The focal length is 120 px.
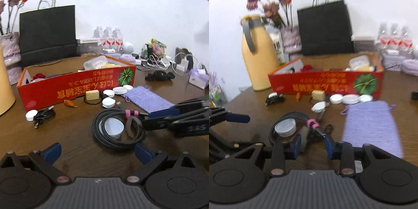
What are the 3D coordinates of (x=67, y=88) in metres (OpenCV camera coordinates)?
(-0.086, -0.039, 0.271)

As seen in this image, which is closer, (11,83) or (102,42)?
(11,83)

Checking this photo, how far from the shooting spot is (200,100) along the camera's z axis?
0.527 feet

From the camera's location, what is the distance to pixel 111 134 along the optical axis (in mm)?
178

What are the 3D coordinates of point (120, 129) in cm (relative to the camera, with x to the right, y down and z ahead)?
(2.5, 4.0, 18.7)

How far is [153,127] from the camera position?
17.2 centimetres

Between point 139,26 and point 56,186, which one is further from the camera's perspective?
point 139,26

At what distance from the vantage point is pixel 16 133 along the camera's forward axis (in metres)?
0.187

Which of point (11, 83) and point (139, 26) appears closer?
point (11, 83)

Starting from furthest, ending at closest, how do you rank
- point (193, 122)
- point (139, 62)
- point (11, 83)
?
point (139, 62), point (11, 83), point (193, 122)

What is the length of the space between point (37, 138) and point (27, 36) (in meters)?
0.447

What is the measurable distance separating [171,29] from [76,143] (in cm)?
123.6

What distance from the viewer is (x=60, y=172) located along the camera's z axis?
61 mm

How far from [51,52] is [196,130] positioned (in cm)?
55.4

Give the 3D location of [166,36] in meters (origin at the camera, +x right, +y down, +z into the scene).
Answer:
(0.574, -0.636, 0.860)

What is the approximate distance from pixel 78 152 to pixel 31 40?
491 millimetres

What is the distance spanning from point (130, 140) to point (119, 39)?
64.8cm

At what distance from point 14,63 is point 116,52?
561 mm

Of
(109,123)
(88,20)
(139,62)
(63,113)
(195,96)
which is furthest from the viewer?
(139,62)

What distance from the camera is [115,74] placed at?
0.323 m

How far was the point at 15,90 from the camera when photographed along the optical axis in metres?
0.365

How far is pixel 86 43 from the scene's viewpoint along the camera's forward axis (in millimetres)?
476

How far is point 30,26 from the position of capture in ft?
1.151
